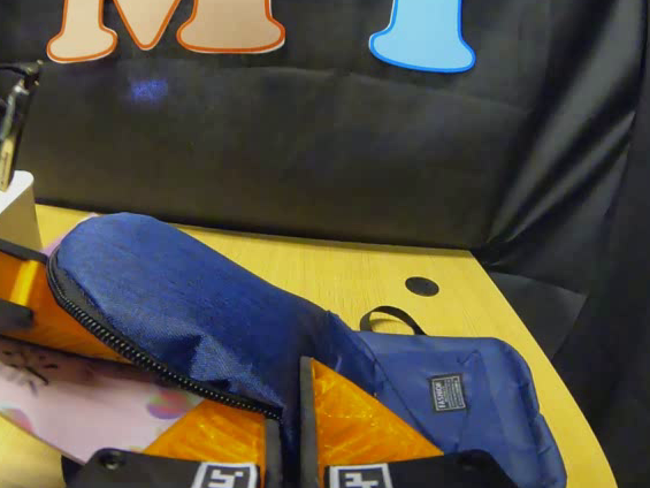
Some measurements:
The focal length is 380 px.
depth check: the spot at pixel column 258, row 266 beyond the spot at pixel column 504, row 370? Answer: Yes.
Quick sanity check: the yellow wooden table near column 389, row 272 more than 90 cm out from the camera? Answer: No.
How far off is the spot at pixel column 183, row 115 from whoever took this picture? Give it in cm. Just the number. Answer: 47.0
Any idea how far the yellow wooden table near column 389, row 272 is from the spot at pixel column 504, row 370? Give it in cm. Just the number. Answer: 27.3
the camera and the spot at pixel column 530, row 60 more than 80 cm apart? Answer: No.
